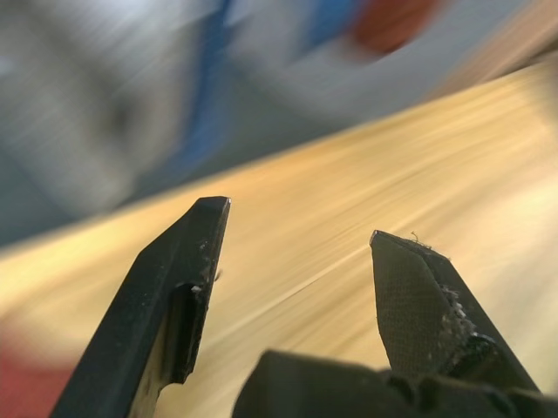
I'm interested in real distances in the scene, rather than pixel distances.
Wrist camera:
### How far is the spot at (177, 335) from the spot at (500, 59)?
around 0.495 metres

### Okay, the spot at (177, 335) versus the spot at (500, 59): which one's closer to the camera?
the spot at (177, 335)

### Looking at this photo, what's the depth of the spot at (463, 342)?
around 0.060 metres

